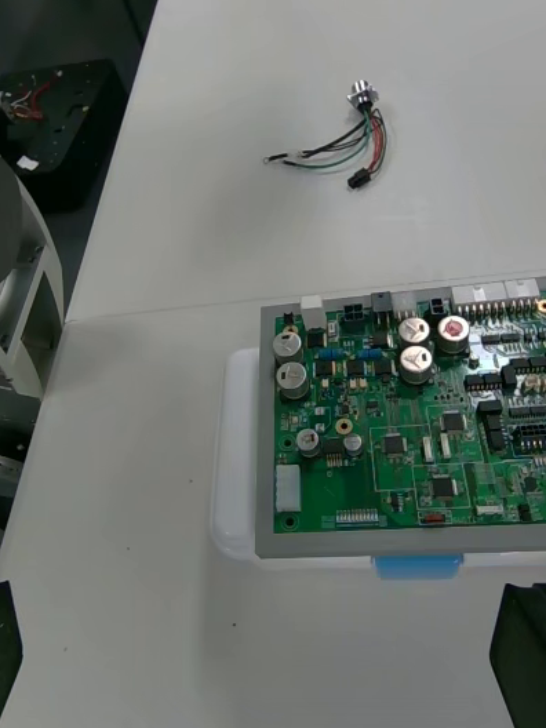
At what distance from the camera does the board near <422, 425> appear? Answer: Its depth is about 30.7 centimetres.
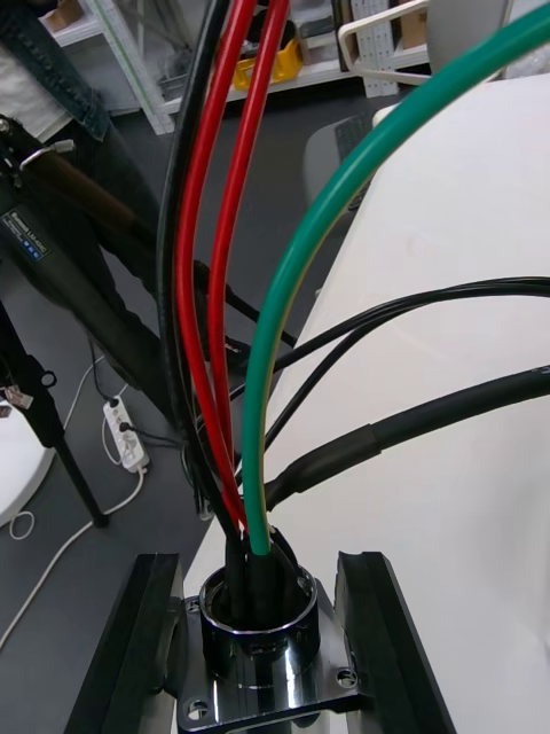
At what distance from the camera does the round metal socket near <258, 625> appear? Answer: Its depth is about 8.6 centimetres.
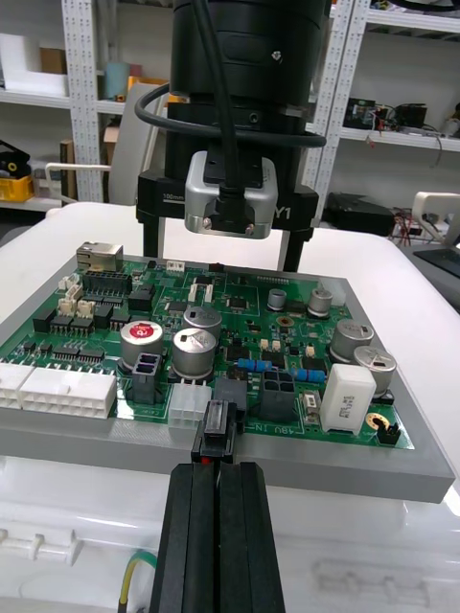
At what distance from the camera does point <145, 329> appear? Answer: Its depth is about 16.4 centimetres.
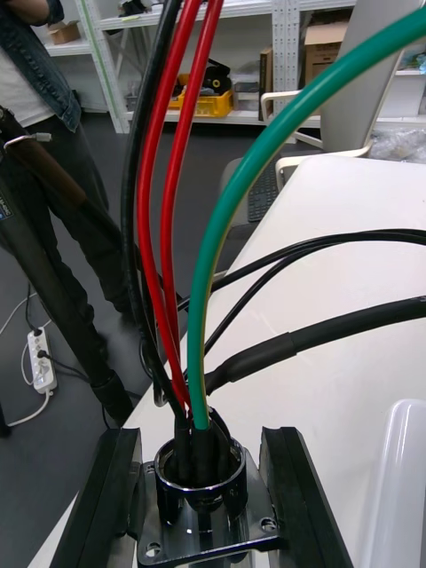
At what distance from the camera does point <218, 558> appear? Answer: Its depth is about 7.7 centimetres.
